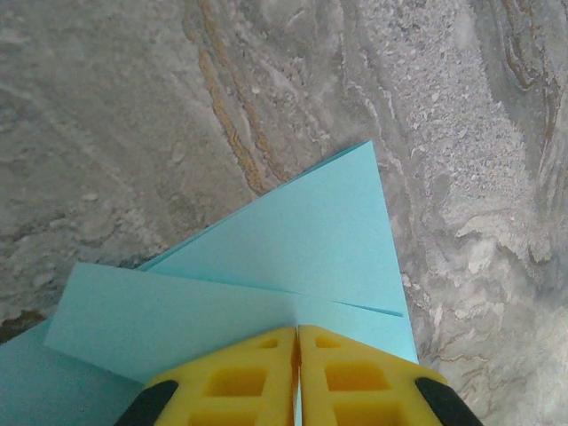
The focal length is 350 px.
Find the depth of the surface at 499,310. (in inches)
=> 6.9in
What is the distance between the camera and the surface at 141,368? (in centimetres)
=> 6.6cm
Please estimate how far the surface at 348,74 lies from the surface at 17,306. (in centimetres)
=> 8.6cm
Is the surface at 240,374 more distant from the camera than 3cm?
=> yes
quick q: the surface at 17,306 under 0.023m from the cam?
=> no
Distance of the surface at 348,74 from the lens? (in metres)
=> 0.091m
